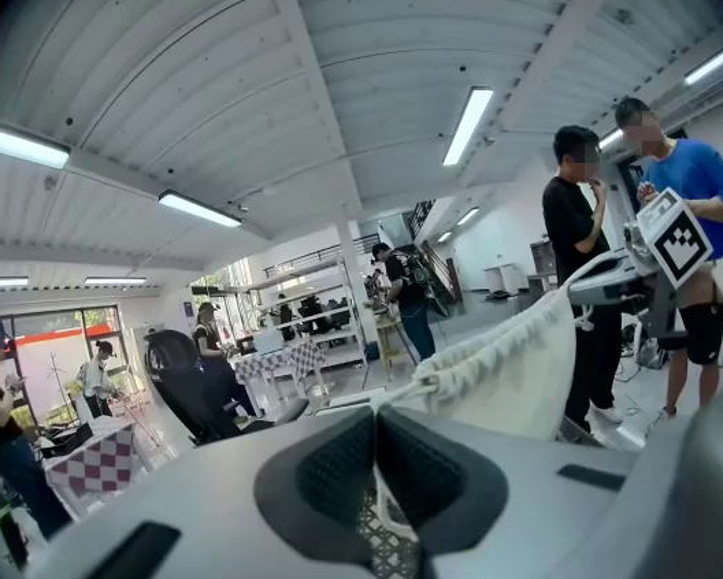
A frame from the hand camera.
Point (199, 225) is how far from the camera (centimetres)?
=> Roughly 269.9 cm
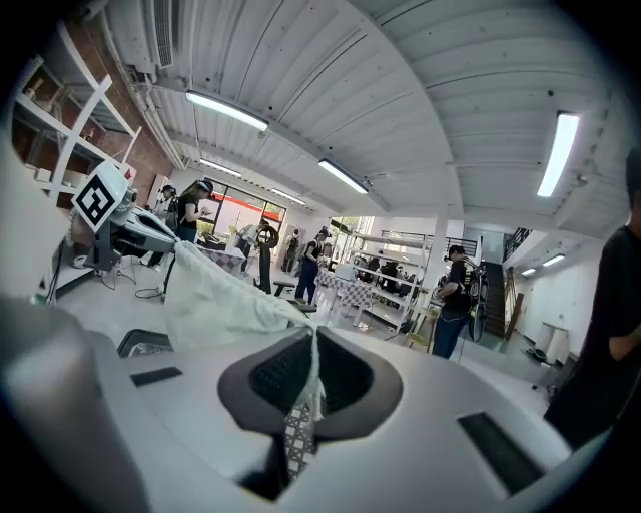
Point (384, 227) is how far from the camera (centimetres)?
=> Roughly 484.9 cm
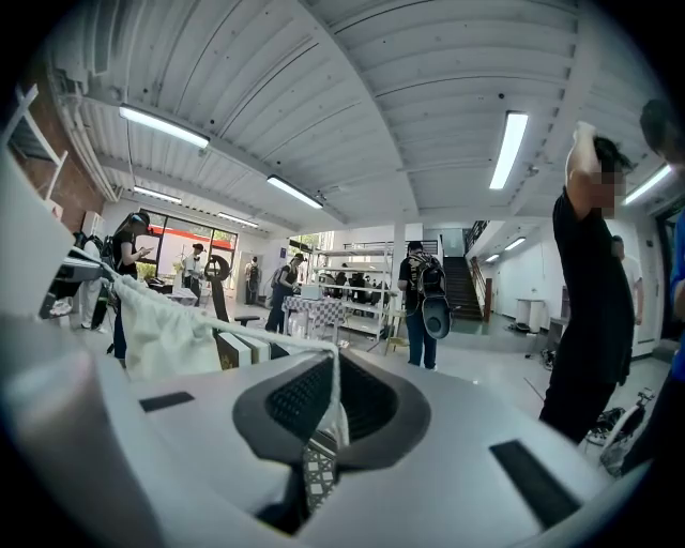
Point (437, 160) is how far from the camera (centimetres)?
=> Roughly 180.4 cm
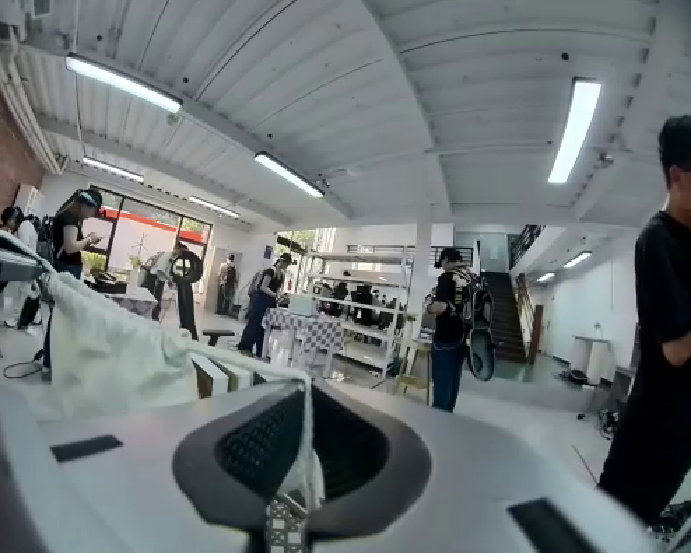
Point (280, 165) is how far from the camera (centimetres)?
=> Roughly 225.2 cm
